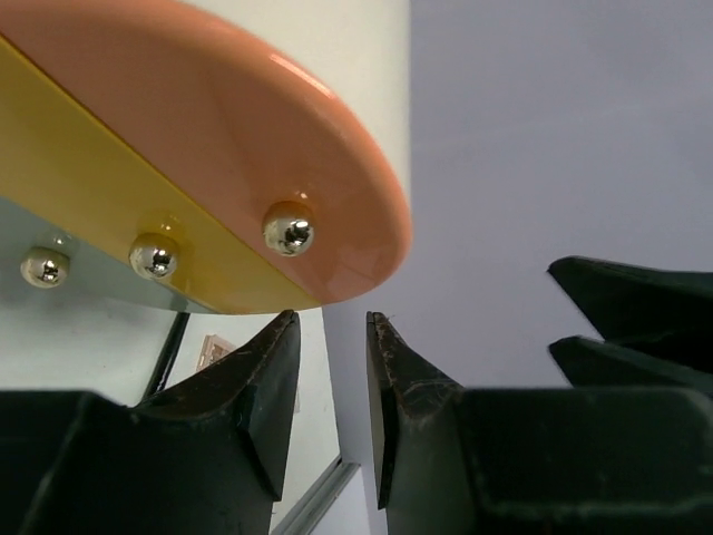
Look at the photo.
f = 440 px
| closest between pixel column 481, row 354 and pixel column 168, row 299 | pixel column 168, row 299 |
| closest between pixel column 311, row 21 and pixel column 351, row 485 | pixel column 311, row 21 |
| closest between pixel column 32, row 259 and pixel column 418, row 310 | pixel column 32, row 259 |
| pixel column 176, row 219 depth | 192 millimetres |
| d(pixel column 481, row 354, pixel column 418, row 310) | 114 millimetres |
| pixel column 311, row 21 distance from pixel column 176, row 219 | 99 millimetres |
